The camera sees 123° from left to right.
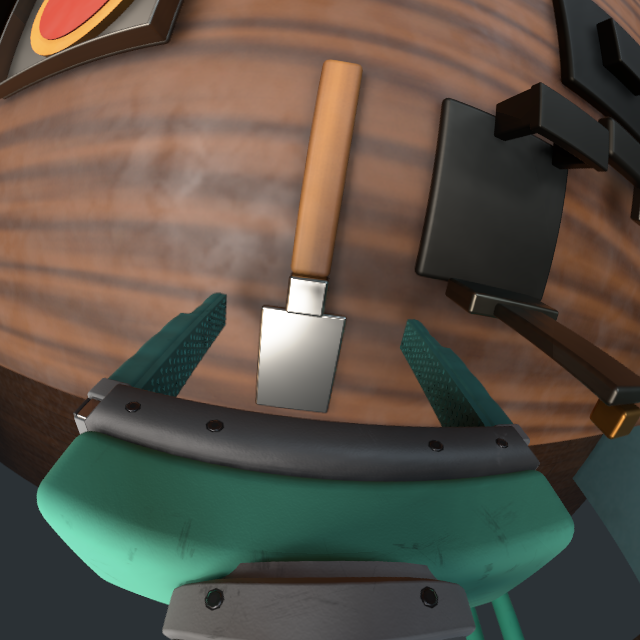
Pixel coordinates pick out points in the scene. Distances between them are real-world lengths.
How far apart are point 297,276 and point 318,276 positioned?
1.6 centimetres

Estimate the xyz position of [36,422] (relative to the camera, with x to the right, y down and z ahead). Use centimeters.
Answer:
(-203.2, 73.5, 134.7)

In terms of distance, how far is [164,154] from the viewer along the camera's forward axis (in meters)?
0.191

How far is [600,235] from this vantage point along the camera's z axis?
213 mm

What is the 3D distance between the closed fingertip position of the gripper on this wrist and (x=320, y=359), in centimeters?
5.3

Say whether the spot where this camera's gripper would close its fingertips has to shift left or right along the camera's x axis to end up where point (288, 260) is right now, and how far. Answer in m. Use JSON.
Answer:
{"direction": "left", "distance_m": 0.022}

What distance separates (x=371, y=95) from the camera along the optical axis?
0.587ft

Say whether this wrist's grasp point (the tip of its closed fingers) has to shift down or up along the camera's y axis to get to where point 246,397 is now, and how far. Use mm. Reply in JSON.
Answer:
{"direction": "down", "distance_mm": 73}

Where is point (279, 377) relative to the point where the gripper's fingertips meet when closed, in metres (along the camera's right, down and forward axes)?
(-0.033, 0.049, 0.049)

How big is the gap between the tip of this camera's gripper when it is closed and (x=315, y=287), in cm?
2.6

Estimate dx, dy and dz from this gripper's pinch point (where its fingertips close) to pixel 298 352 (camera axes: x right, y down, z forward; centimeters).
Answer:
(-1.5, 2.6, 4.0)

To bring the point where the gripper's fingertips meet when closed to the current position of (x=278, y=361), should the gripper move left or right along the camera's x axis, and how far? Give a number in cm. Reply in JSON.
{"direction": "left", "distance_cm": 3.3}

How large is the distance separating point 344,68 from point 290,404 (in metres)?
0.284

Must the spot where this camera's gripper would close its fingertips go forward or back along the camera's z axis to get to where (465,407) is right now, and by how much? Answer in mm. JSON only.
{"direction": "back", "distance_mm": 93}

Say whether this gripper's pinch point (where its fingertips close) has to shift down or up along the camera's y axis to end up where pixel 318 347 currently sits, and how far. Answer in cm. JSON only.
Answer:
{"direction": "down", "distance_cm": 2.2}

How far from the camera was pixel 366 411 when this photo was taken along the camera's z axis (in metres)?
0.280

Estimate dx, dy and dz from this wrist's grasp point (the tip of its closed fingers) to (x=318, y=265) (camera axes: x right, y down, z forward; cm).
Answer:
(0.1, -4.1, 0.6)

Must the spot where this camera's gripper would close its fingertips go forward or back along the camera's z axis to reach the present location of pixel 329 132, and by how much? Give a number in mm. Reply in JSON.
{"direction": "back", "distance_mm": 29}

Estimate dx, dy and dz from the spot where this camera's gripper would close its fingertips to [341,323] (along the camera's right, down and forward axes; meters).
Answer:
(0.020, 0.001, 0.031)
